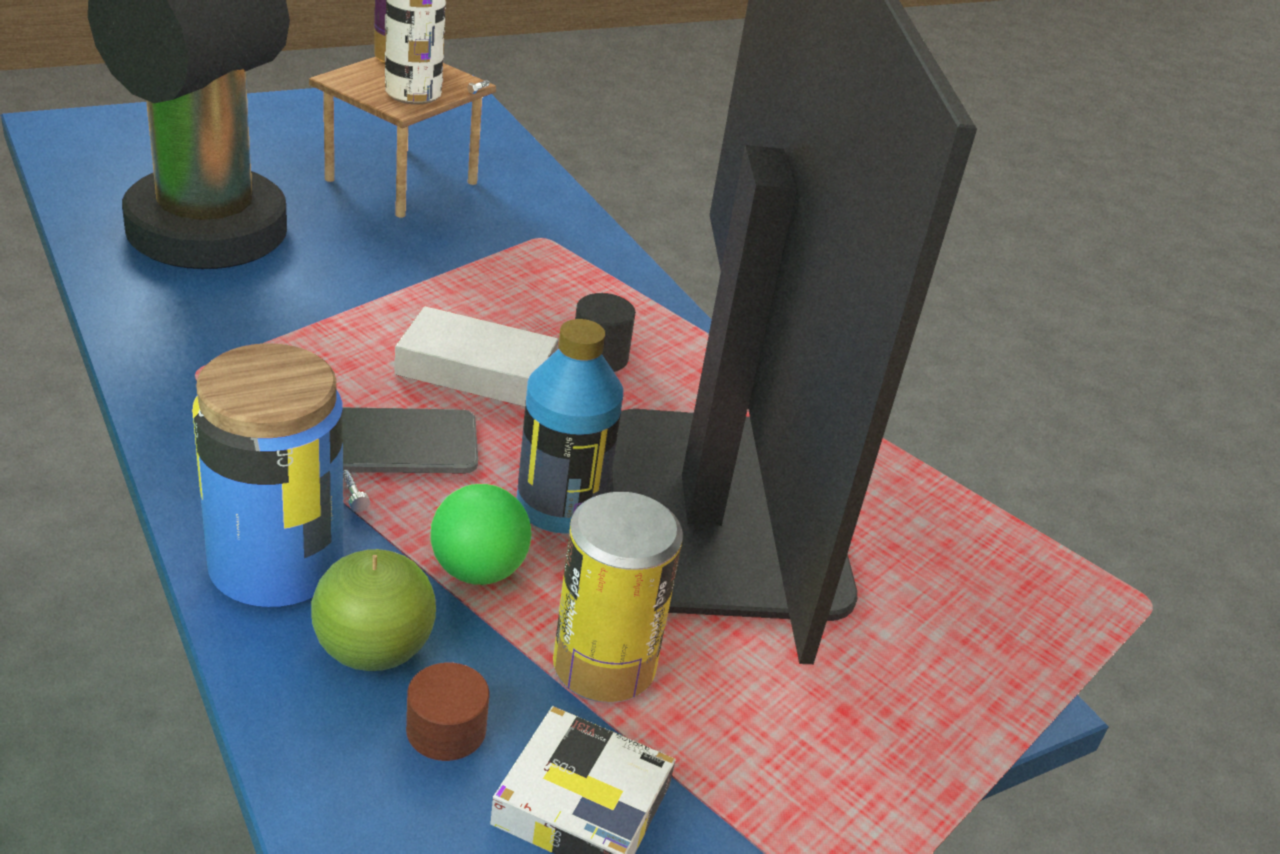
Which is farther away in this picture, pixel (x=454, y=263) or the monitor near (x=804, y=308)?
Pixel (x=454, y=263).
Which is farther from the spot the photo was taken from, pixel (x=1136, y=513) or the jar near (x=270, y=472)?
Pixel (x=1136, y=513).
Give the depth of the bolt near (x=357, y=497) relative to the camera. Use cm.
91.0 centimetres.
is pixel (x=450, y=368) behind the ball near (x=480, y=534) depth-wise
Yes.
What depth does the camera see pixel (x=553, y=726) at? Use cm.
75.9 centimetres.
